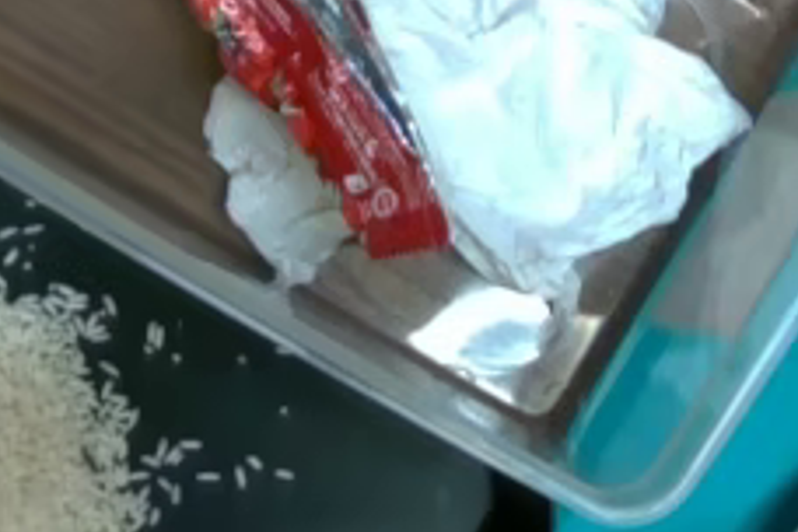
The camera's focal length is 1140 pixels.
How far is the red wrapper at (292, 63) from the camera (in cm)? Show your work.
Real size ≈ 4.1 cm
Endpoints: (239, 85), (368, 32)
Size in pixels = √((368 - 239)² + (85 - 32)²) = 139 px
Distance = focal length · real size / size in pixels = 1140 · 4.1 / 139 = 33.6 cm
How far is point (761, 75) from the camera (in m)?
0.377
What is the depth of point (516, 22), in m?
0.343
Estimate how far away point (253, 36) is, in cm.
32.8
